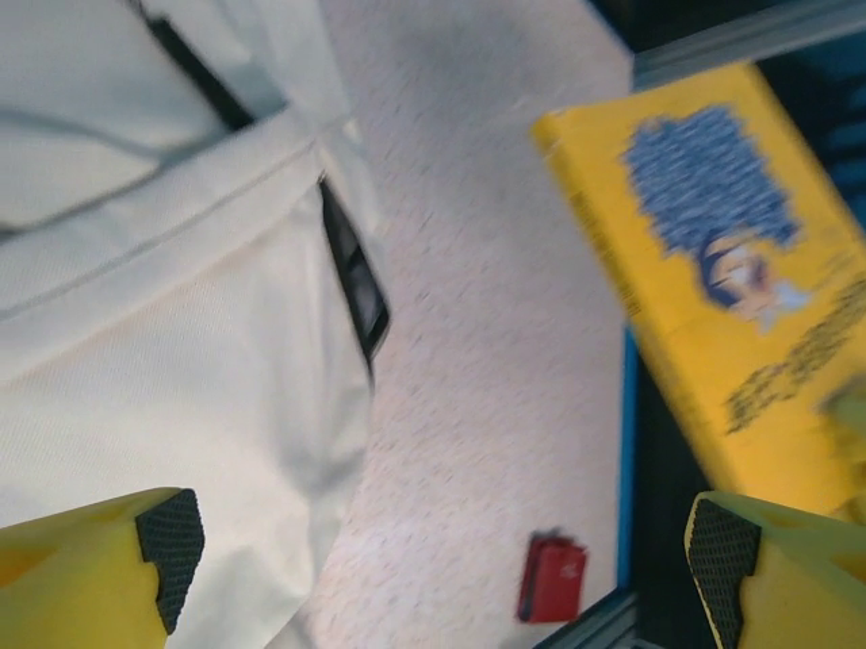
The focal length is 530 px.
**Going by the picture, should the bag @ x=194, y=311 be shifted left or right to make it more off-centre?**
Left.

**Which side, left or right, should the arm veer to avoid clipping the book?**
Left.

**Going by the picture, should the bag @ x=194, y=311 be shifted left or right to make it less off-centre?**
Right.

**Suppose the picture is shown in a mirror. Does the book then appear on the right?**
No.

